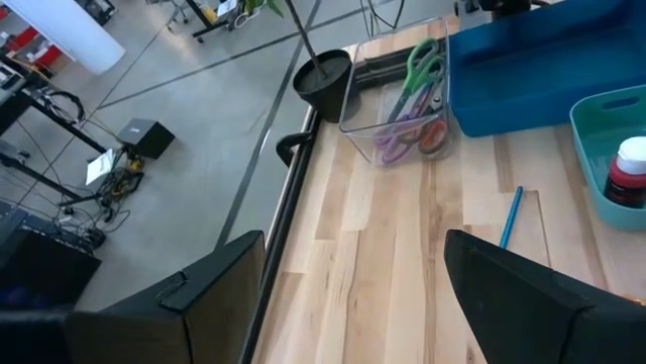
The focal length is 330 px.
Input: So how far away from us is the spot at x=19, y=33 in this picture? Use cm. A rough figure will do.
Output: It's 435 centimetres away.
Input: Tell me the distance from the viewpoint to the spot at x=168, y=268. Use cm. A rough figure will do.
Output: It's 202 centimetres away.
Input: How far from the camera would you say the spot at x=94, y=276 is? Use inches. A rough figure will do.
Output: 91 inches, roughly.
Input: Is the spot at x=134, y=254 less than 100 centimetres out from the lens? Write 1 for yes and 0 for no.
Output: 0
